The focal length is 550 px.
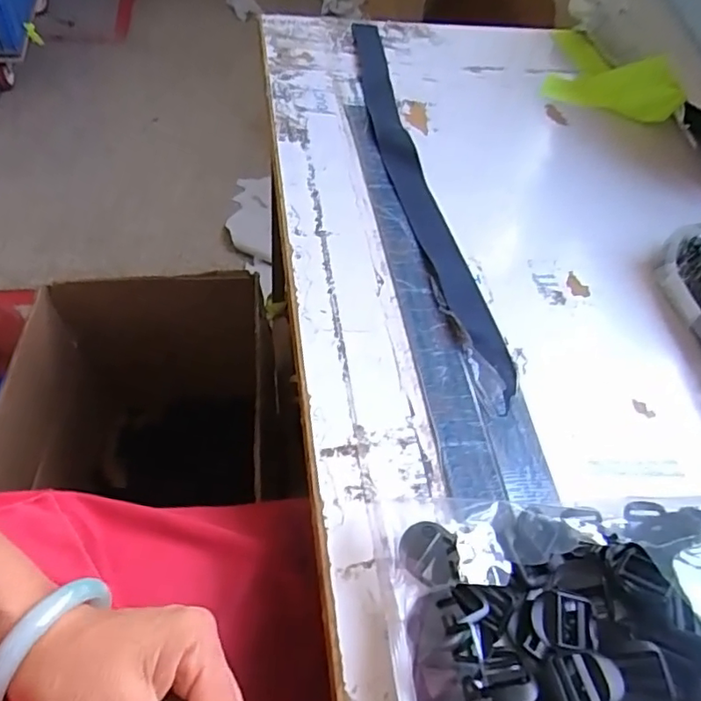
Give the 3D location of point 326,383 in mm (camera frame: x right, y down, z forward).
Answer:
(-18, 25, 419)

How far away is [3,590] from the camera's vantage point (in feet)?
0.85

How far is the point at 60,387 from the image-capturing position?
1.07 meters

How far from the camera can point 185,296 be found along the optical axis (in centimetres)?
93.1

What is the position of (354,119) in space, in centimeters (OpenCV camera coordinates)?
(0.5, -27.5, 65.1)

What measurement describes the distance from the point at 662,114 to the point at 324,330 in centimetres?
57.1

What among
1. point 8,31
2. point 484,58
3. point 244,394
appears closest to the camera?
point 484,58

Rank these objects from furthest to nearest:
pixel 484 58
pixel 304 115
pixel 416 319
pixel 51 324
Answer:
pixel 51 324 → pixel 484 58 → pixel 304 115 → pixel 416 319

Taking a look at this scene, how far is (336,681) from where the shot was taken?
0.990 feet

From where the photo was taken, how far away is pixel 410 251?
51.5cm

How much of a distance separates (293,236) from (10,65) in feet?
5.91

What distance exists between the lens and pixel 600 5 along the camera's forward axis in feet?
2.74

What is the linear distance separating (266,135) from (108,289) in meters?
0.82

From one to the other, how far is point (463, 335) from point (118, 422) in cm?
91.5

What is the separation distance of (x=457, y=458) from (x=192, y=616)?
0.665 feet

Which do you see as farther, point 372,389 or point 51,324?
point 51,324

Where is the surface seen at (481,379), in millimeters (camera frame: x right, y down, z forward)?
(104, 23, 436)

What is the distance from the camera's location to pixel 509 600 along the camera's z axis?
1.048 ft

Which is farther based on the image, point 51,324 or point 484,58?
point 51,324

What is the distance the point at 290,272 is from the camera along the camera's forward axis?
47.7 cm

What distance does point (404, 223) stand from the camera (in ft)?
1.76

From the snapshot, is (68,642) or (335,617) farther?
(335,617)

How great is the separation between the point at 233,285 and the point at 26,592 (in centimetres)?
69.0
